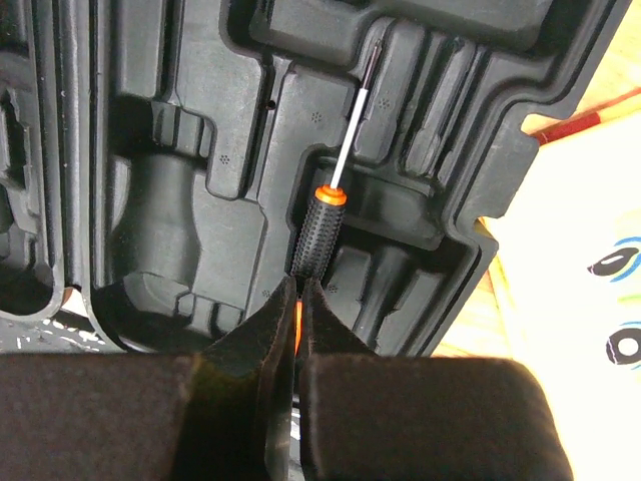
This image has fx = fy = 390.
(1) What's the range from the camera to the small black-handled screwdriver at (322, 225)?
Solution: 13.8cm
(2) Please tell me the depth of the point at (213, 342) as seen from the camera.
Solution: 18.9cm
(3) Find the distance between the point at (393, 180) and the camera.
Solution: 13.8cm
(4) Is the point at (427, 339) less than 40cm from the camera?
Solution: yes
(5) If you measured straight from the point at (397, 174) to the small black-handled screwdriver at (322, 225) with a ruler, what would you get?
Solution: 3.2cm
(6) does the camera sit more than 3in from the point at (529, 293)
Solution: yes
